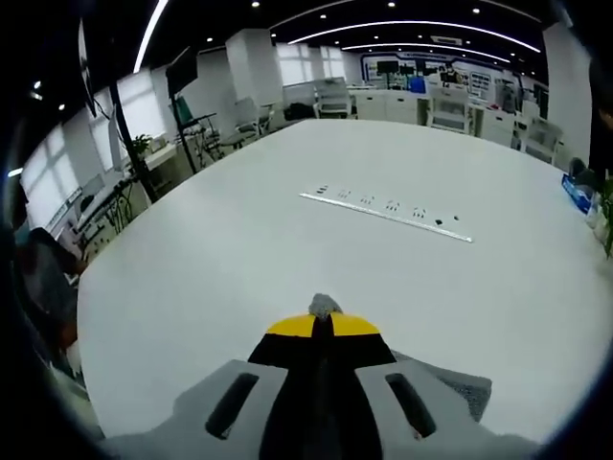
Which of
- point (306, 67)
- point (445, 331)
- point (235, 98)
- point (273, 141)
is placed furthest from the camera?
point (306, 67)

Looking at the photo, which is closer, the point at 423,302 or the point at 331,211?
the point at 423,302

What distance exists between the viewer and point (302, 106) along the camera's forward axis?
7.486 feet

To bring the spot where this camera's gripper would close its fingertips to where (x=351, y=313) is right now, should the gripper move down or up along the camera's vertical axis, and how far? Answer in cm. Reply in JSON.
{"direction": "down", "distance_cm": 3.1}

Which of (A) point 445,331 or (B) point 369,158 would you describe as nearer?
(A) point 445,331

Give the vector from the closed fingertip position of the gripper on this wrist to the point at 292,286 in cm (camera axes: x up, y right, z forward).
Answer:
(-1.3, -3.7, 9.0)

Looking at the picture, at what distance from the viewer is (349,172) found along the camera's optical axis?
0.405m

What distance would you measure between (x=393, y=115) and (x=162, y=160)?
2654mm

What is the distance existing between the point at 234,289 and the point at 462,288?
0.264m

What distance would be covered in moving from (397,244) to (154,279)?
376mm

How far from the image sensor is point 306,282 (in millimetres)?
219

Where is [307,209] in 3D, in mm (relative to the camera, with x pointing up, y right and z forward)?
(25, -13, 327)

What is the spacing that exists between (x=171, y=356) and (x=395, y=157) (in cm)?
55.6

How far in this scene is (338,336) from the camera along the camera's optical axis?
8.7cm

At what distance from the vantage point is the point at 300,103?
226.8 cm

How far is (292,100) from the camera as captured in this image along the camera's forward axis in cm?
251.1

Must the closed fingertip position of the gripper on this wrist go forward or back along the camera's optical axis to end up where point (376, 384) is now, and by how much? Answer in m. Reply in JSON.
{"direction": "back", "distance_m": 0.078}

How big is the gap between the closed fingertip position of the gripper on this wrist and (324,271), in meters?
0.099

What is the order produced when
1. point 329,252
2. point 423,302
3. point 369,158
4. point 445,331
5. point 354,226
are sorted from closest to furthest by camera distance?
1. point 445,331
2. point 423,302
3. point 329,252
4. point 354,226
5. point 369,158

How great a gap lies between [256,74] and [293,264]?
449.1 cm

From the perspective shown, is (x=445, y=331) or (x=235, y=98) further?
(x=235, y=98)

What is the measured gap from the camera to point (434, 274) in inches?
7.63

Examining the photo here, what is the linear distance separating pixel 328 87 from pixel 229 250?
9.422 ft

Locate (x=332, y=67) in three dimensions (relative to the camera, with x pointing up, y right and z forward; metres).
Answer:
(4.764, 0.518, 4.765)

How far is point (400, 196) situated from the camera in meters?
0.315

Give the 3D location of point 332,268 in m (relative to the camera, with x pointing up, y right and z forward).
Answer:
(-0.051, 0.020, 0.229)

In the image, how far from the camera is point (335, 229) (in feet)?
0.916
